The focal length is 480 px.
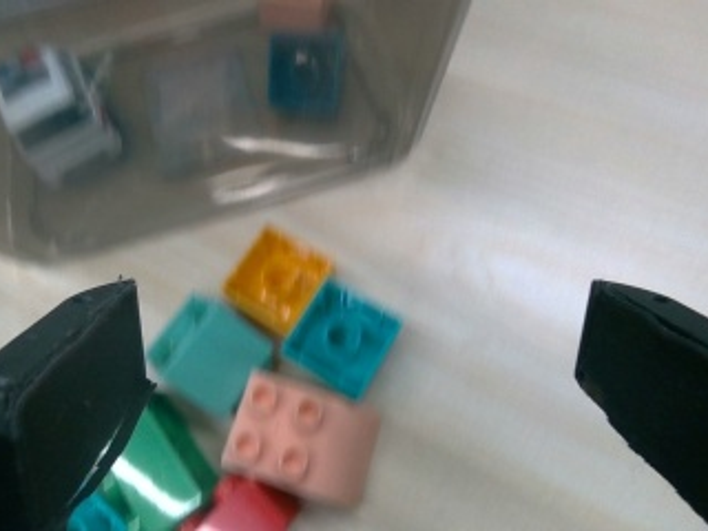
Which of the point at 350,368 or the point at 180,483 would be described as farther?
the point at 350,368

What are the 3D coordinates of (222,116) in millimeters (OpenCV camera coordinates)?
(-64, -72, 228)

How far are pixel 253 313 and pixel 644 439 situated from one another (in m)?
0.127

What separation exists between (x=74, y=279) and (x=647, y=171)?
25.5 cm

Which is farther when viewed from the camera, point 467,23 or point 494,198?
point 467,23

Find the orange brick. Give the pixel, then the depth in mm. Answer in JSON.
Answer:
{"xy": [279, 277], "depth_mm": 181}

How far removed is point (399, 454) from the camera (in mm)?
174

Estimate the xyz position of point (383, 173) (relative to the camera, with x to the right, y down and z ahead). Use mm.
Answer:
(13, -42, 219)

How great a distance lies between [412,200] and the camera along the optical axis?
0.702ft

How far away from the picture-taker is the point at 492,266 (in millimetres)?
202

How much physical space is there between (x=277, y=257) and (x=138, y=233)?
0.070 meters

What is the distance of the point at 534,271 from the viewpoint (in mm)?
201

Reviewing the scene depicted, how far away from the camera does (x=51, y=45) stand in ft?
0.314

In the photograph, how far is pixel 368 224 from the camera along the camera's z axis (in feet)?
0.687

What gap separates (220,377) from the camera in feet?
0.537

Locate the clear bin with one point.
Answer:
(182, 122)

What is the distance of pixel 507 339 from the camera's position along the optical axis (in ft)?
0.625

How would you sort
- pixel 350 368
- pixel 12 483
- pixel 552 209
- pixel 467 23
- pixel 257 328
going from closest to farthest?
pixel 12 483 → pixel 350 368 → pixel 257 328 → pixel 552 209 → pixel 467 23

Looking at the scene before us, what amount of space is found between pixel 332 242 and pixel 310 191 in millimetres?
27
